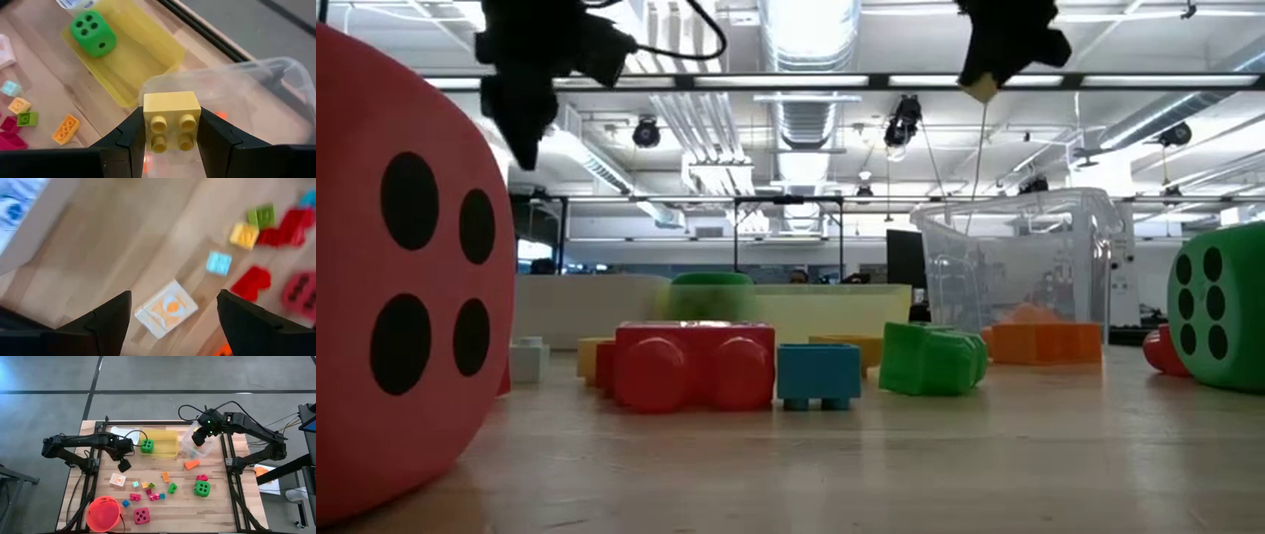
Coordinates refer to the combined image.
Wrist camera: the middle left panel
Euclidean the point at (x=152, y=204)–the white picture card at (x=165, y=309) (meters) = 0.171
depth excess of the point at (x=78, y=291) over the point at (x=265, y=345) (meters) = 0.207
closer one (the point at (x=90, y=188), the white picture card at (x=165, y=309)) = point at (x=90, y=188)
